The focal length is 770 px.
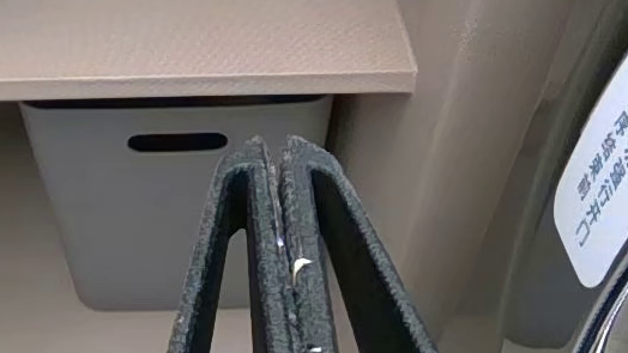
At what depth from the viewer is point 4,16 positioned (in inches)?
18.77

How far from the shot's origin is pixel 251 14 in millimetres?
493

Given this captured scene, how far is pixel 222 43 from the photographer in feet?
1.55

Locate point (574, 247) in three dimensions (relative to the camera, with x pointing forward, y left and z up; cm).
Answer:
(26.5, -8.4, -2.3)

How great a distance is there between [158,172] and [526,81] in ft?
1.10

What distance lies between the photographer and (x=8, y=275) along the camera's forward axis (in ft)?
2.67

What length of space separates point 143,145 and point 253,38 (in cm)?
18.2

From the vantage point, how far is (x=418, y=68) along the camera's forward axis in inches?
18.30

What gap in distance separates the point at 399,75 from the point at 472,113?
62 mm

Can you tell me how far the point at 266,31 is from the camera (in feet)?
1.58

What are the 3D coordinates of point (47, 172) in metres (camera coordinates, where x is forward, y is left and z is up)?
(0.630, 0.222, 0.003)

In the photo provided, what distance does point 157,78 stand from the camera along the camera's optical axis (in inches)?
17.72

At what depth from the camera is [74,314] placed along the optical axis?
31.21 inches

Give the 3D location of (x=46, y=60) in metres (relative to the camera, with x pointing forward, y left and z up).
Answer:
(0.452, 0.160, 0.070)

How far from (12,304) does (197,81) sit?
45.9 cm

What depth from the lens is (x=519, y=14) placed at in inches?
14.89
